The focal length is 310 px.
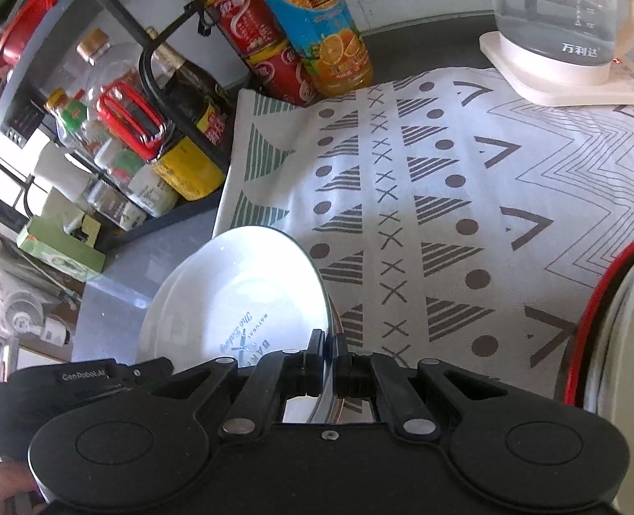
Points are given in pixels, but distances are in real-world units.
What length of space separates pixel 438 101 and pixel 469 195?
4.99 inches

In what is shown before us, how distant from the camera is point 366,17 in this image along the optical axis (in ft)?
1.027

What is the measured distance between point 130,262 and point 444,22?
556 mm

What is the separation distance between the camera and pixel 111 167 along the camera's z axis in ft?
1.019

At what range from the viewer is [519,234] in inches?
7.41

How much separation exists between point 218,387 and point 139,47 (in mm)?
317

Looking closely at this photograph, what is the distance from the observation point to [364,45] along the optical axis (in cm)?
30.2

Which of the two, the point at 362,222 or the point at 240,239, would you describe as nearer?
the point at 240,239

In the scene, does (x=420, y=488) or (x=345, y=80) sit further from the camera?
(x=345, y=80)

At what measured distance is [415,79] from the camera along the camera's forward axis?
0.297 metres

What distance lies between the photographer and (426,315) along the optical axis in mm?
196

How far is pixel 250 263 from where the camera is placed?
0.205m

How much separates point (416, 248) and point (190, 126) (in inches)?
8.70

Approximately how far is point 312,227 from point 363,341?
0.367 ft

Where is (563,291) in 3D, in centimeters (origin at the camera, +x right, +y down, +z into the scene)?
(16.7, 2.2, 15.8)

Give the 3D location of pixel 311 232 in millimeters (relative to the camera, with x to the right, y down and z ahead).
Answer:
(-5, -22, 269)

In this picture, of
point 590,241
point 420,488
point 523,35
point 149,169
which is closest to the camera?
point 420,488

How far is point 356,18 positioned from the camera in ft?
1.034

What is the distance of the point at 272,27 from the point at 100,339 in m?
0.488

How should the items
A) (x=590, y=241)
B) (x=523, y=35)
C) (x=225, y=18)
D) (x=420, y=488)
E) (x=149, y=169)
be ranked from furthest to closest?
(x=149, y=169)
(x=225, y=18)
(x=523, y=35)
(x=590, y=241)
(x=420, y=488)

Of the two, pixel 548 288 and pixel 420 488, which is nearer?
pixel 420 488

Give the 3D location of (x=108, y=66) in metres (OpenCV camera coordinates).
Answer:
(-0.203, -0.184, 0.199)

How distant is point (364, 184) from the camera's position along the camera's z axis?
0.874 feet
